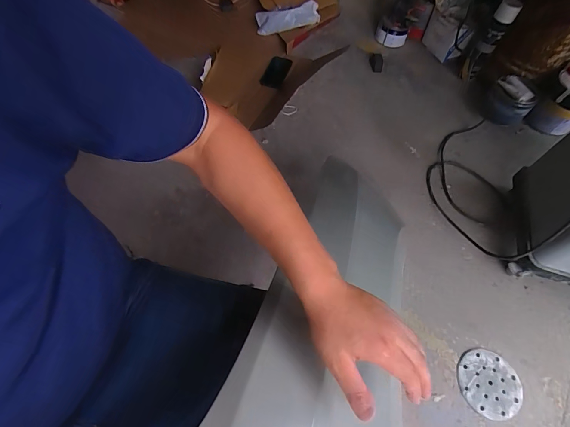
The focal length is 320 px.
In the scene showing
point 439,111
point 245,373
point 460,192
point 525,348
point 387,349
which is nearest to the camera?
point 387,349

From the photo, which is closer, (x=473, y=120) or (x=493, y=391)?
(x=493, y=391)

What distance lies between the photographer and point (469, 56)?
39.32 inches

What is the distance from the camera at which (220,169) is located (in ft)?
1.098

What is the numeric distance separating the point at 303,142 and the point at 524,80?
698mm

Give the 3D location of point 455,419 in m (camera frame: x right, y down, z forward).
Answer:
(0.364, 0.441, 0.680)

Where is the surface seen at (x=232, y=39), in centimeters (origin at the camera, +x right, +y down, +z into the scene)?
(-17.9, -59.3, 108.2)

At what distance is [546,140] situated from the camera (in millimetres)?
990

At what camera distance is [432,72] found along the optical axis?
1093mm

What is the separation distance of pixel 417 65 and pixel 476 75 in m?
0.184

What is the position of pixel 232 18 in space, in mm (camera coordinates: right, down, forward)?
(-175, -651, 1060)

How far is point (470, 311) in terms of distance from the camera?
0.781 m

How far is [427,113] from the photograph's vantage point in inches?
40.12

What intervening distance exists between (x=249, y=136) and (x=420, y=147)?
799 mm

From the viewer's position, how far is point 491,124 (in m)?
0.993

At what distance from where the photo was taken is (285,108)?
3.343ft

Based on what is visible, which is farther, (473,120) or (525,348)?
(473,120)

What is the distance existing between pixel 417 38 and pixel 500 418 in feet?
3.509

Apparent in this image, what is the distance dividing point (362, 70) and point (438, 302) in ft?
2.513

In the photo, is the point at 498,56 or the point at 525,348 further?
the point at 498,56

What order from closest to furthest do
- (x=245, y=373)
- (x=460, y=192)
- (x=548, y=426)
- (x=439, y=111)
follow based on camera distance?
(x=245, y=373), (x=548, y=426), (x=460, y=192), (x=439, y=111)

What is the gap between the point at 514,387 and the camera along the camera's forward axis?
702 mm

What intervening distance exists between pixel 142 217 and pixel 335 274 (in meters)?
0.699
